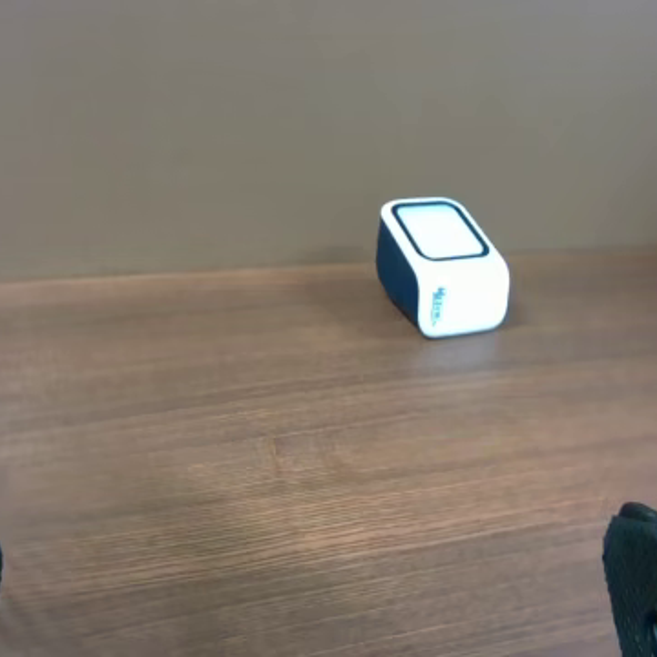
Question: Euclidean distance, fingertips → the white barcode scanner @ x=444, y=280?
Answer: 42.5 centimetres

